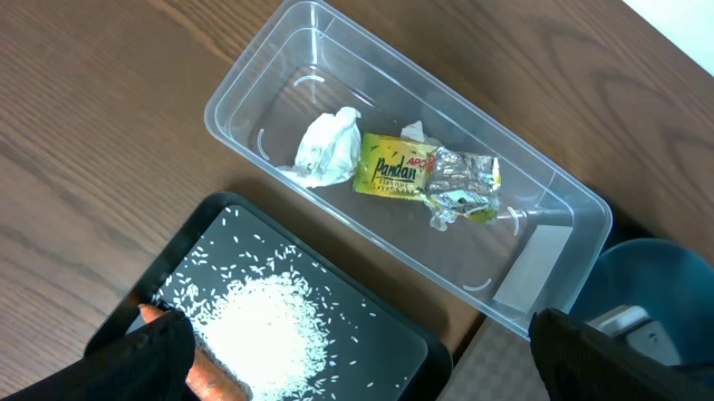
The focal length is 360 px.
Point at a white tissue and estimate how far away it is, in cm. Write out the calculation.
Pixel: (328, 149)
Edge pixels: (306, 132), (355, 168)
Size in the image = √((355 - 306)² + (168 - 132)²) = 61 px
Physical size ≈ 5.6 cm
Depth = focal length × physical size / size in the image = 360 × 5.6 / 61 = 33.0 cm
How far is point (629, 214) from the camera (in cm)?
41.4
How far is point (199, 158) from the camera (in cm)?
34.7
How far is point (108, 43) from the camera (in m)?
0.342
